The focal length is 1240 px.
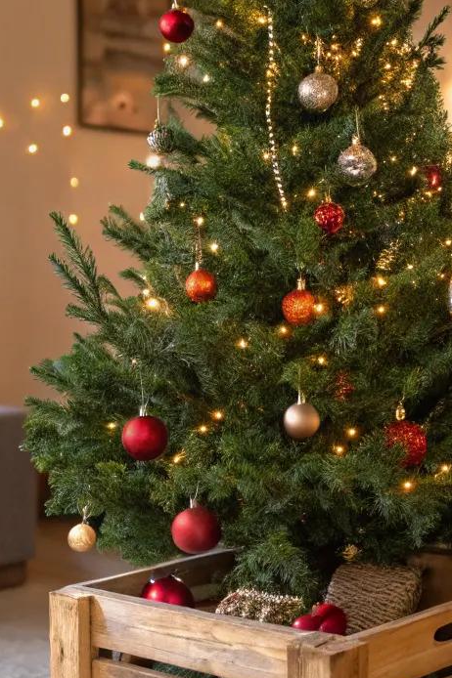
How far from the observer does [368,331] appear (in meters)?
1.63

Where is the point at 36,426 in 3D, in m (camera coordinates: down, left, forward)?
(0.13, 0.28, 1.84)

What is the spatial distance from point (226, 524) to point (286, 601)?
199mm

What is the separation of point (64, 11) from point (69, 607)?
3039 mm

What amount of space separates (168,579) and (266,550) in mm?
189

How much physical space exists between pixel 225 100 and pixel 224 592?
0.73 metres

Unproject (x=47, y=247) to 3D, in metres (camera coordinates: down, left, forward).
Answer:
(-0.31, 0.61, 4.22)

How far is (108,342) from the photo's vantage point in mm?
1831

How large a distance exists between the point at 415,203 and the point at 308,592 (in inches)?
22.2

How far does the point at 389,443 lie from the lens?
161cm

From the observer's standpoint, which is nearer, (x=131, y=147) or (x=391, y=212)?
(x=391, y=212)

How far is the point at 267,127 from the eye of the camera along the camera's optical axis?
1768mm

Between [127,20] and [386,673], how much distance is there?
11.2 feet

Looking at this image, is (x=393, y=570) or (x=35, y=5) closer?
(x=393, y=570)

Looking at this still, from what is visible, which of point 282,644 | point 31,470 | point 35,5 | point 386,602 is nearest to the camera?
point 282,644

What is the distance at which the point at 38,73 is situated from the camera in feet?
13.7

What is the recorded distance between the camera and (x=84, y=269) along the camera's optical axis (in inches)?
71.5

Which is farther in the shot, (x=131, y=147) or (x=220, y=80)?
(x=131, y=147)

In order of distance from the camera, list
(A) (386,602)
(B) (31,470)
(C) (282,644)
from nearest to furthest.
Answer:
(C) (282,644) → (A) (386,602) → (B) (31,470)

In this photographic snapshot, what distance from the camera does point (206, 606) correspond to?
1856 millimetres

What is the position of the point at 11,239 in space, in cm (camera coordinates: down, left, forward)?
(-33, 71, 410)

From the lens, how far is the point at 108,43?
14.4 ft

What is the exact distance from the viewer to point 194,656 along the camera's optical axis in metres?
1.52
